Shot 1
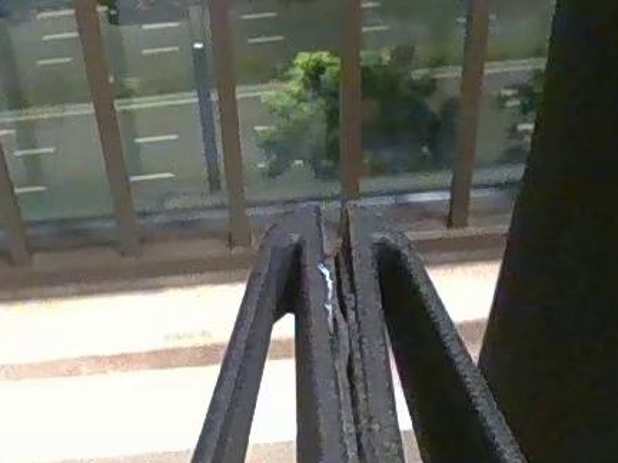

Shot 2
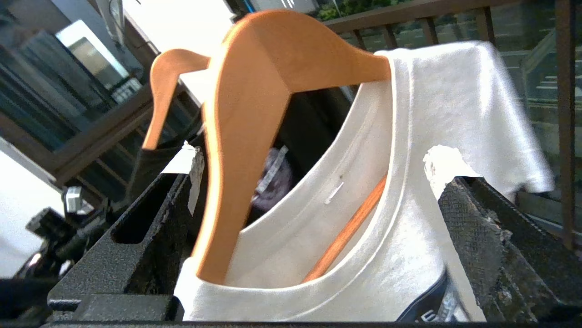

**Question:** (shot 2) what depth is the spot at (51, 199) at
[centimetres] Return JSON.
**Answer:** {"estimate_cm": 131.8}

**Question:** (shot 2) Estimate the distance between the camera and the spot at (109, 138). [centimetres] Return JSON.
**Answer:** {"estimate_cm": 152.0}

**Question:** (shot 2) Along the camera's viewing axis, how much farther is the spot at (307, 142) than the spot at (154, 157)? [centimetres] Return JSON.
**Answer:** {"estimate_cm": 13.7}

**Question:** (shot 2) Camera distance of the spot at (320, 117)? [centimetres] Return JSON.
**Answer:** {"estimate_cm": 64.1}

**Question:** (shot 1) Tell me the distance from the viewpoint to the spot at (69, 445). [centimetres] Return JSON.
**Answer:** {"estimate_cm": 111.9}

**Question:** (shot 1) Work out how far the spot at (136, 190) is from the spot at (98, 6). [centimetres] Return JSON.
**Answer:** {"estimate_cm": 22.2}

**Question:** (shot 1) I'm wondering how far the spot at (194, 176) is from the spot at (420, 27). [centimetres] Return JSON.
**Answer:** {"estimate_cm": 28.8}

